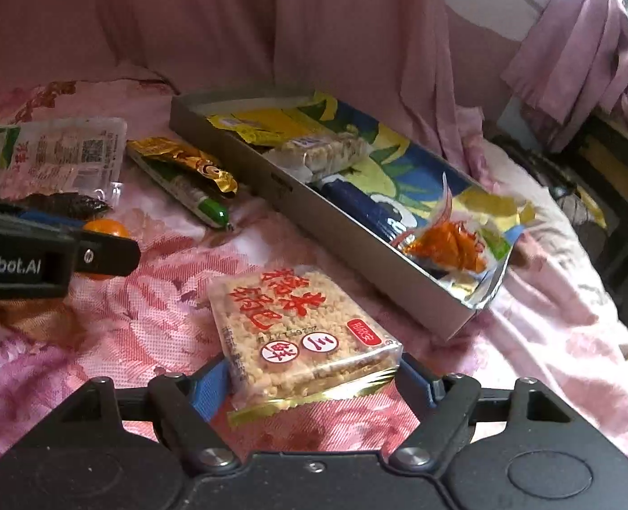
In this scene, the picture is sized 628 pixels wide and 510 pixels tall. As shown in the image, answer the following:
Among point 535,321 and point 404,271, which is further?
point 535,321

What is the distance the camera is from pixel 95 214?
207mm

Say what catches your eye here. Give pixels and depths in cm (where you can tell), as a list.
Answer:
- clear rice cracker pack (302, 329)
- cereal bar (325, 149): 29.1 cm
- orange (107, 230)

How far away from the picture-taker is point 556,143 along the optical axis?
25.67 inches

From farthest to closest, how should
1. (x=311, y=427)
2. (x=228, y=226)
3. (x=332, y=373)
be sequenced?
(x=228, y=226), (x=311, y=427), (x=332, y=373)

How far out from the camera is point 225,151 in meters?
0.283

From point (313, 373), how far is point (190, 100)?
341 millimetres

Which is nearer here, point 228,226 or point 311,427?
point 311,427

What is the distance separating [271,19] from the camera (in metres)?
0.452

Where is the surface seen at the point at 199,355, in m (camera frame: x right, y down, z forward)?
(-0.065, 0.055, 0.175)

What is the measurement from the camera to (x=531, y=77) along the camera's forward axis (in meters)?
0.564

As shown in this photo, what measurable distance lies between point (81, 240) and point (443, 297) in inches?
7.84

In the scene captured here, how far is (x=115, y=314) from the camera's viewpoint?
0.169 m

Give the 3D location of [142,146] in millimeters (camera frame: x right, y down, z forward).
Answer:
(-147, -96, 254)

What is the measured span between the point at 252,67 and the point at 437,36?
1.003ft

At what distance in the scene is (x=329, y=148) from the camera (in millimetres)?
297

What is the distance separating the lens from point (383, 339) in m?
0.132

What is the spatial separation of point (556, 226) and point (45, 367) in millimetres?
518
